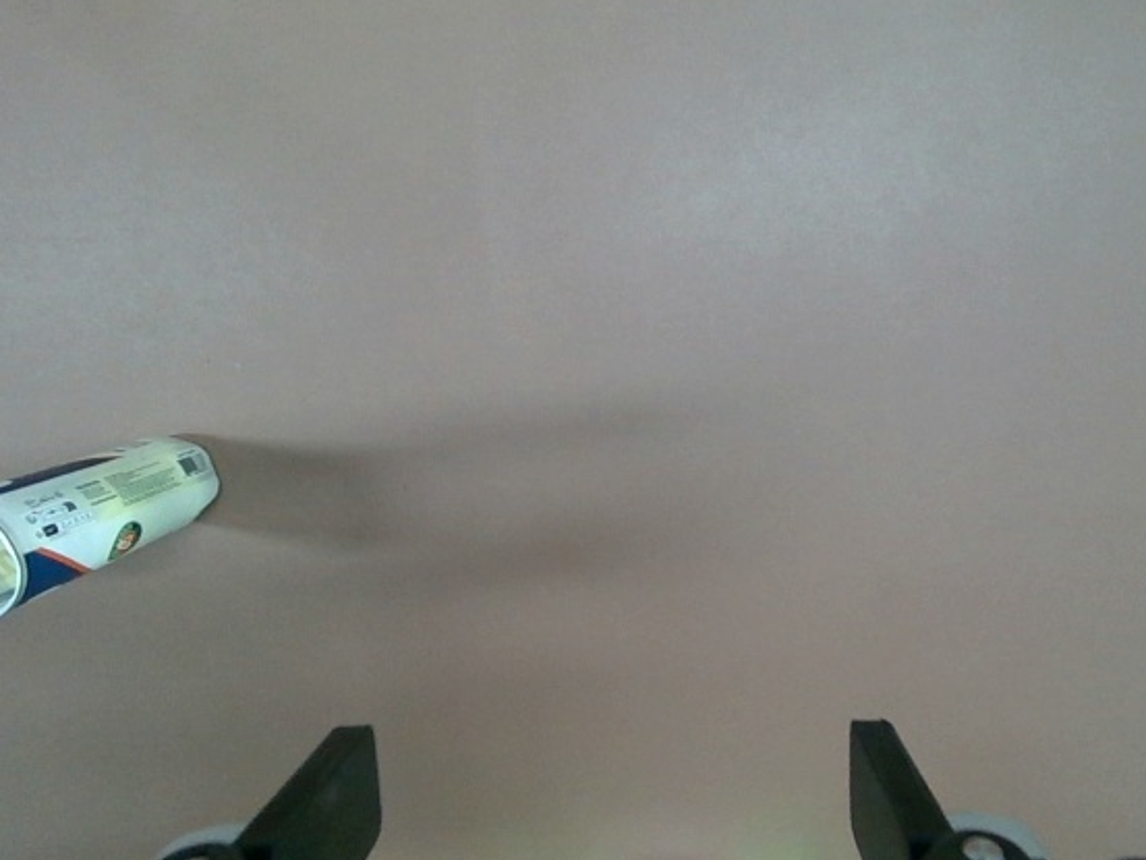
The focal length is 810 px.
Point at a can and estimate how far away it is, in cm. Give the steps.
Pixel: (94, 514)
Endpoints: (70, 463), (117, 558)
Apparent size = sqrt((117 - 70)**2 + (558 - 463)**2) = 106 px
Actual size ~ 6.9 cm
Distance = focal length * actual size / apparent size = 810 * 6.9 / 106 = 52.7 cm
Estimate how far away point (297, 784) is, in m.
0.125
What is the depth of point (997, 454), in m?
0.631
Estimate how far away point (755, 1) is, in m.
0.567
